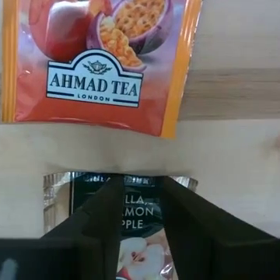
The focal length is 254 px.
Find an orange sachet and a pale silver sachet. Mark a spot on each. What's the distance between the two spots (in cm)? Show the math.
Orange sachet: at (101, 58), depth ≈ 8.8 cm
Pale silver sachet: at (56, 204), depth ≈ 10.7 cm
Difference in the image plane ≈ 5.9 cm
Depth difference = 10.7 − 8.8 = 1.9 cm
Total distance = √(difference in the image plane² + depth difference²) = √(5.9² + 1.9²) = 6.2 cm
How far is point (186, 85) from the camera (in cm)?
9.6
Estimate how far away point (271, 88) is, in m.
0.100
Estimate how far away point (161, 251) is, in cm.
12.2
